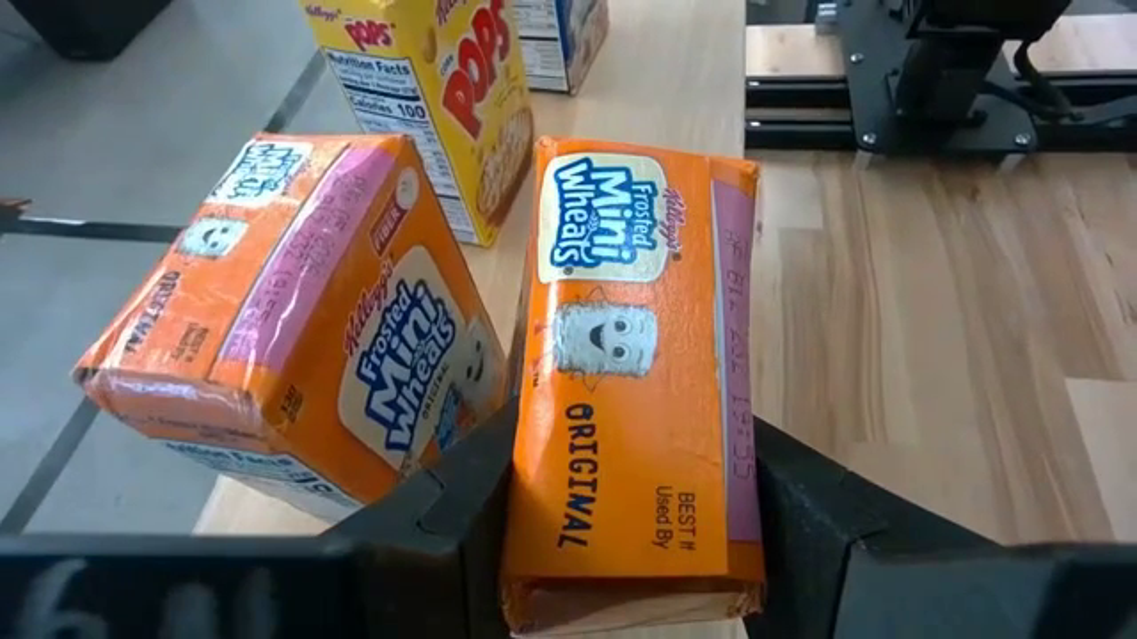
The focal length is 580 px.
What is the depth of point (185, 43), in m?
2.517
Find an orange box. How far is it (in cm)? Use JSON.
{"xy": [633, 535], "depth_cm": 7.0}
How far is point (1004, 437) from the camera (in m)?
0.335
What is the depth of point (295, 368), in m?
0.104
